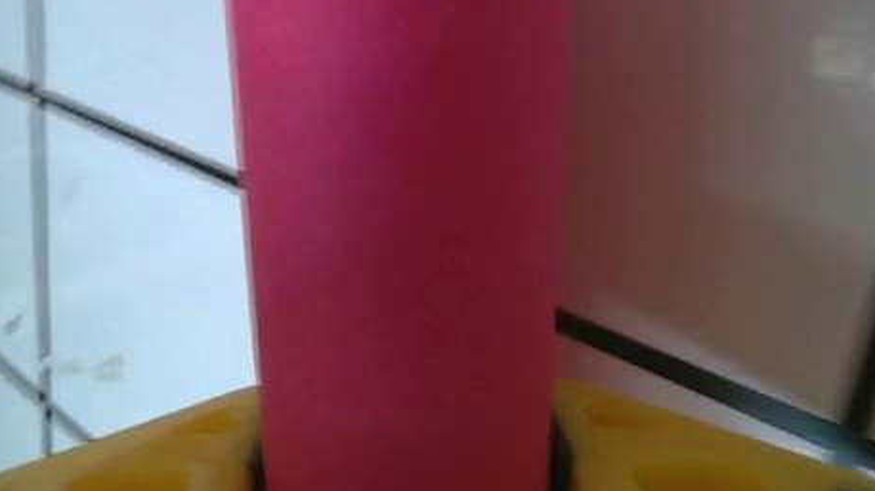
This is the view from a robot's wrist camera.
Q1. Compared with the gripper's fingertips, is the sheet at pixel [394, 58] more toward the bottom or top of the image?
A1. top

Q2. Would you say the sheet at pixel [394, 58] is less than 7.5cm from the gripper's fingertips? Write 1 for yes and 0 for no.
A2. 1

